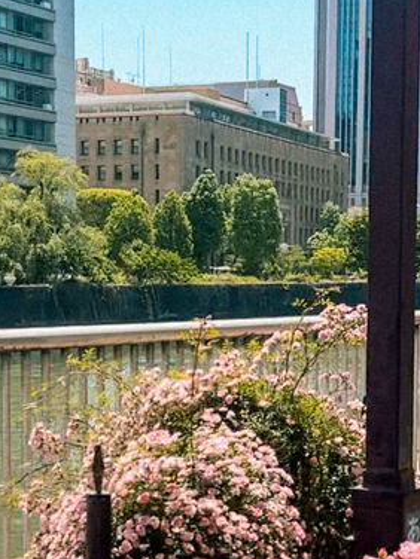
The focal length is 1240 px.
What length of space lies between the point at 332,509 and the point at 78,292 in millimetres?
76175

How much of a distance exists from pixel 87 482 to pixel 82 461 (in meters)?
0.51

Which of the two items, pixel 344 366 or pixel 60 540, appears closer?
pixel 60 540

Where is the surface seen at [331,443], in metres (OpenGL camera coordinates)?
(0.33, -0.45, -3.36)

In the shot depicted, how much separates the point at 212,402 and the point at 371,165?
79 centimetres

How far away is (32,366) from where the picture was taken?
4534 mm

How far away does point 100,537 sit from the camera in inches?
103

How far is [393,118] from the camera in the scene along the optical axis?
2977 millimetres

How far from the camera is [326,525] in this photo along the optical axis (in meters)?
3.23

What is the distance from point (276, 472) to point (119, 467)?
0.39 meters

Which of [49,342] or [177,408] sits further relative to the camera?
[49,342]

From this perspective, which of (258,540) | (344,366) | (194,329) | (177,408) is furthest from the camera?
(344,366)

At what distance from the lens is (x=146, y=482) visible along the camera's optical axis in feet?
9.39

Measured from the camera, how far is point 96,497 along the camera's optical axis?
8.66 ft

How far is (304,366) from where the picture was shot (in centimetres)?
397

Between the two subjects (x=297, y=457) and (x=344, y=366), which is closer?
(x=297, y=457)

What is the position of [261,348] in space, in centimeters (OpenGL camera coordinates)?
(17, -23, -404)

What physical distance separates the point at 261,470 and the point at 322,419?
481 mm

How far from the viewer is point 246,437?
3.11 m

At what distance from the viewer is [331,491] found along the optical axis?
3307 mm

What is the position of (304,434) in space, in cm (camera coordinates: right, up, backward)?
(26, -42, -334)

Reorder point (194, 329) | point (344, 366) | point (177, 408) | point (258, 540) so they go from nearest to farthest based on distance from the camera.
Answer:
point (258, 540)
point (177, 408)
point (194, 329)
point (344, 366)

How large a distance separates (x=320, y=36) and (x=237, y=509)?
1918cm
